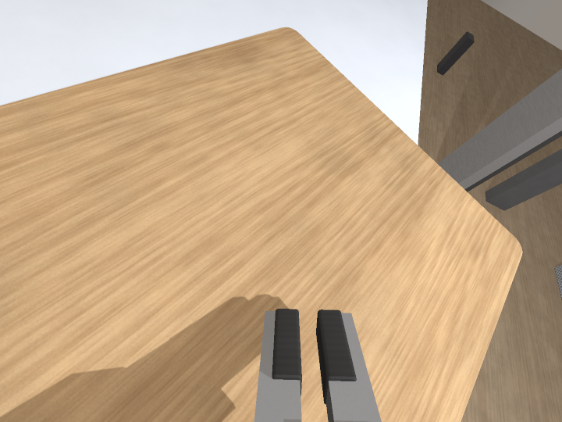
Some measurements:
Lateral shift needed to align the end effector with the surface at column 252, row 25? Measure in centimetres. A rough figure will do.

left 4cm

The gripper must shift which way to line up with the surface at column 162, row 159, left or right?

left

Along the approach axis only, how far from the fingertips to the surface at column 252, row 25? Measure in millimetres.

181mm

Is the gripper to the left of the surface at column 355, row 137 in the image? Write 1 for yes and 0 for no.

1

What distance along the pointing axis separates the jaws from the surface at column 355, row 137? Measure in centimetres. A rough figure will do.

12cm

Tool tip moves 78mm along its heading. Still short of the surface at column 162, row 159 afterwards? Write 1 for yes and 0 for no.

0

